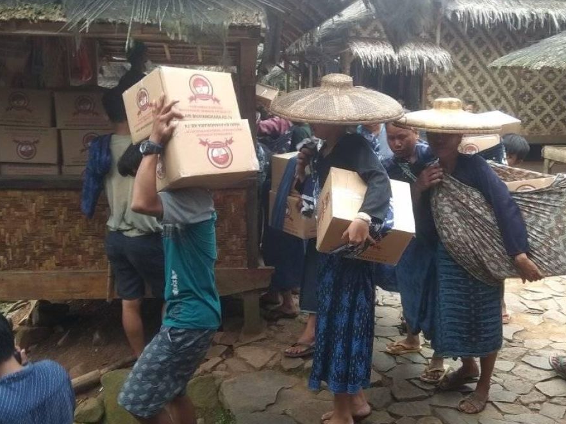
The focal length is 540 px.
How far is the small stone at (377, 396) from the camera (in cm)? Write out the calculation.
Edges: (367, 397), (392, 398)
Real span ≈ 16.3 cm
Span in pixels = sqrt((392 - 367)^2 + (398 - 397)^2) = 25 px
Distance from the camera = focal length * real span / span in pixels = 540 * 16.3 / 25 = 352.1 cm
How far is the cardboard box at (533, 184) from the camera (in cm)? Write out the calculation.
Edges: (507, 187), (554, 180)
Real span ≈ 28.4 cm
Span in pixels = sqrt((554 - 507)^2 + (187 - 180)^2) = 48 px
Distance from the camera = focal length * real span / span in pixels = 540 * 28.4 / 48 = 319.5 cm
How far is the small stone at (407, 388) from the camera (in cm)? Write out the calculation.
Edges: (391, 393), (428, 393)
Real span ≈ 24.2 cm
Span in pixels = 428 - 391 = 37 px
Distance from the camera = focal length * real span / span in pixels = 540 * 24.2 / 37 = 353.2 cm
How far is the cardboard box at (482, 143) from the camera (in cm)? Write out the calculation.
Edges: (459, 146), (501, 142)
Real span ≈ 30.6 cm
Span in pixels = sqrt((501 - 459)^2 + (146 - 142)^2) = 42 px
Distance from the camera = focal length * real span / span in pixels = 540 * 30.6 / 42 = 393.4 cm
